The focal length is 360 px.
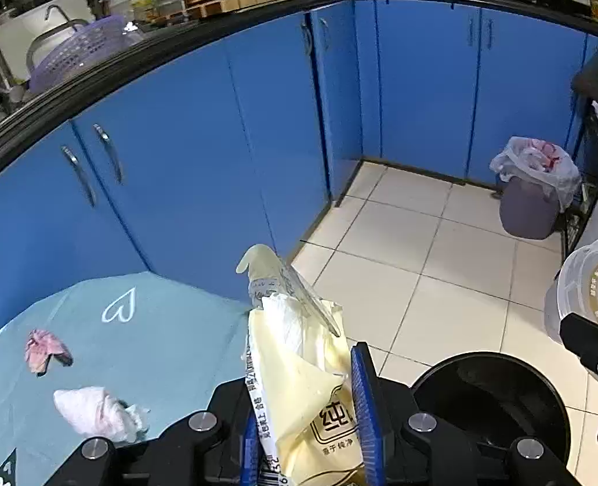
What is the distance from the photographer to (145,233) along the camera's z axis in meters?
0.625

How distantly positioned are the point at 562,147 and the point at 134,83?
1.350m

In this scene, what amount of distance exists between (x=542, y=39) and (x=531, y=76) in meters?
0.151

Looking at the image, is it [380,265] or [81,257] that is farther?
[380,265]

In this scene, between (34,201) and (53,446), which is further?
(34,201)

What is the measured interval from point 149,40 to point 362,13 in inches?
34.18

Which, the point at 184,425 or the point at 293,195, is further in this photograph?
the point at 293,195

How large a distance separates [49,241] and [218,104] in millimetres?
437

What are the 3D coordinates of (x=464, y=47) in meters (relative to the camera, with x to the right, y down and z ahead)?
(0.556, -0.687, 1.009)

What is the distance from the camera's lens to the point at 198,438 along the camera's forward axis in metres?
0.069

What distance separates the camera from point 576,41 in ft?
2.498

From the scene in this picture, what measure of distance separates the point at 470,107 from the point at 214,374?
50.27 inches

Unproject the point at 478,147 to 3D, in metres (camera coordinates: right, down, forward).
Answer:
(0.689, -0.385, 1.238)

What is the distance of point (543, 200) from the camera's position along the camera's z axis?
983 mm

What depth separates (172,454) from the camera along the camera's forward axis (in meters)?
0.063

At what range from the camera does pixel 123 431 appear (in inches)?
8.73

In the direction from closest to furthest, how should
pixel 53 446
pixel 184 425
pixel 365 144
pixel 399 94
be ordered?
pixel 184 425
pixel 53 446
pixel 399 94
pixel 365 144

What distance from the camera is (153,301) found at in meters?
0.349

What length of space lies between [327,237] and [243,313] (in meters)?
0.960

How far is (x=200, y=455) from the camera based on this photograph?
0.066 metres

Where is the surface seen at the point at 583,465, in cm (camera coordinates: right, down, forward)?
(70.6, 53.5, 54.4)

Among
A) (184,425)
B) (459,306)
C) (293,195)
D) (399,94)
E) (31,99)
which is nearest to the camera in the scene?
(184,425)

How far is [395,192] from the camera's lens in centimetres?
140.8
